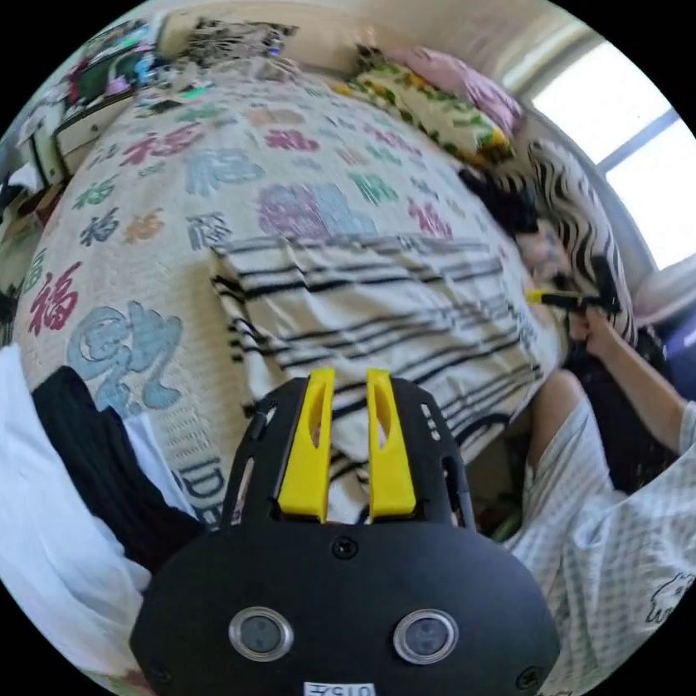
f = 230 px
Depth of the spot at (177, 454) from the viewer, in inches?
7.7in.
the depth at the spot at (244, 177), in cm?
35.1cm.
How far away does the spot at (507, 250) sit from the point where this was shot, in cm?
65.7cm.
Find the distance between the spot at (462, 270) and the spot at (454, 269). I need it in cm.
2.6cm.
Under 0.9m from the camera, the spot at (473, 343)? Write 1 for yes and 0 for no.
1
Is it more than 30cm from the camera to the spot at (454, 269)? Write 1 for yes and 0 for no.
1
